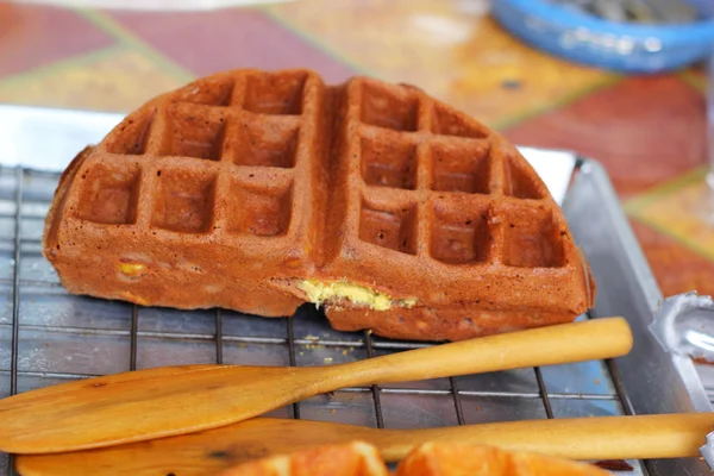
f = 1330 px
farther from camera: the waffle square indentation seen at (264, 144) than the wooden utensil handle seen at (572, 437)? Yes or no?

Yes

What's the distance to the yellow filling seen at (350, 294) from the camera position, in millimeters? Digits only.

425

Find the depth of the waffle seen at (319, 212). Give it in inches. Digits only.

17

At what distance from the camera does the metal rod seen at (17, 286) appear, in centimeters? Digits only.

43

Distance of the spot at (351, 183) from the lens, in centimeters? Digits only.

43

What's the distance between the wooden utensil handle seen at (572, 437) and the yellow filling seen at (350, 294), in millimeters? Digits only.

86

